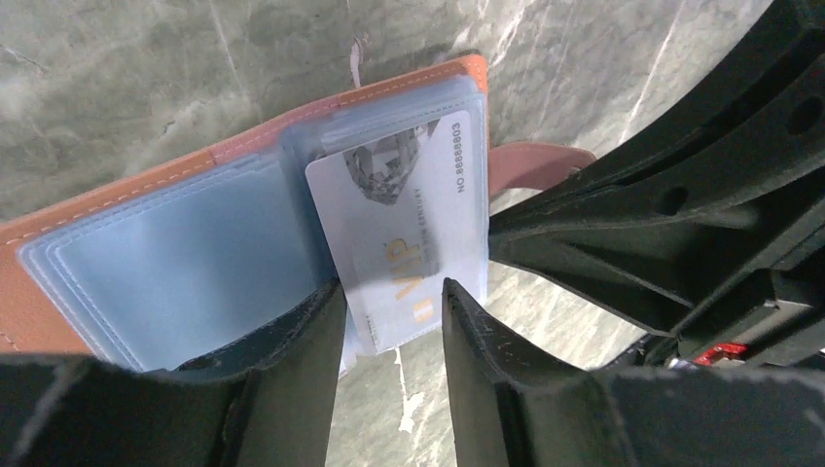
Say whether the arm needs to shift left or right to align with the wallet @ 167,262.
left
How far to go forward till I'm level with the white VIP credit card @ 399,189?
approx. 0.013 m
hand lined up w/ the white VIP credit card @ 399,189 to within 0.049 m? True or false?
true
